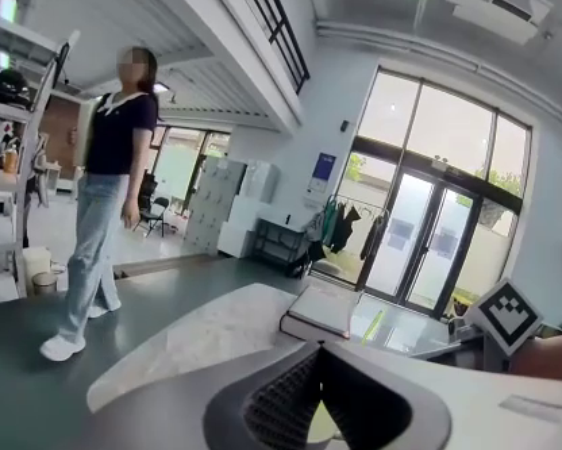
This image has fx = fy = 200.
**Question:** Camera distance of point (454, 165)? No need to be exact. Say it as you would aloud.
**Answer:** Nine feet.

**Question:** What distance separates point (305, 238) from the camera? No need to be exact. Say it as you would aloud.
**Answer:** Eleven feet.

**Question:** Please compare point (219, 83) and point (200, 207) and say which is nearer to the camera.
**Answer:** Point (219, 83).

